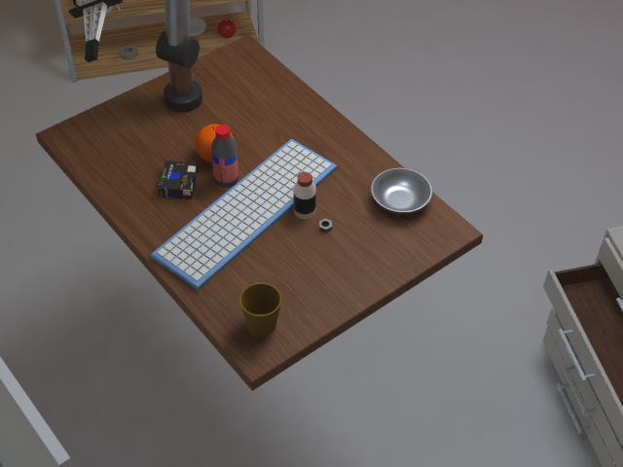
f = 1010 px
Need depth of the surface at [262, 178] from the camera. I need it in m.

2.14 m.

closer to camera: the bowl seen at [401, 191] or the surface at [605, 56]?

The bowl seen at [401, 191].

Can you tell how far the cup seen at [261, 305] is from the camera, in m?

1.91 m.

